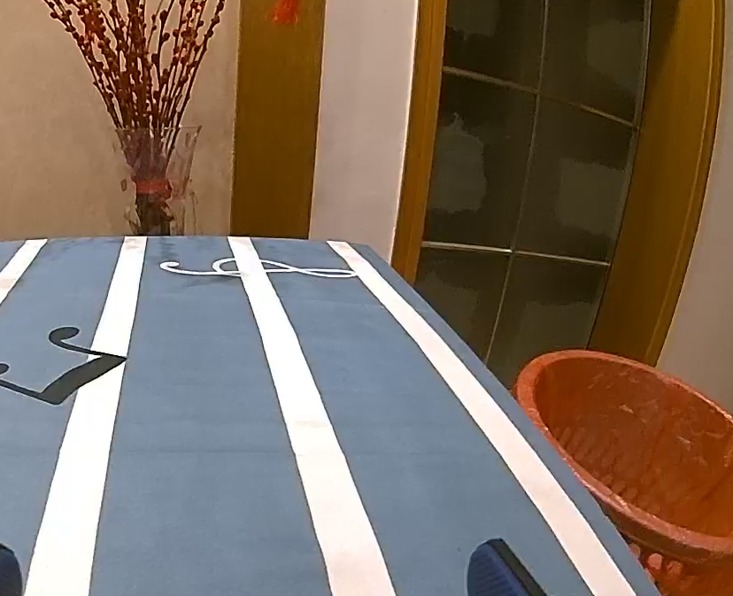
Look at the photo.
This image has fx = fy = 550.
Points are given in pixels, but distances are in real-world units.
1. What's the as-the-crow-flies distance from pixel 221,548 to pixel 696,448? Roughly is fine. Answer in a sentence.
I get 20 inches.
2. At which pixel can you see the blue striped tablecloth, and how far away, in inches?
206,512, 9 inches
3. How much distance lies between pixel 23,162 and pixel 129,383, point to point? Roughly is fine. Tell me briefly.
33 inches
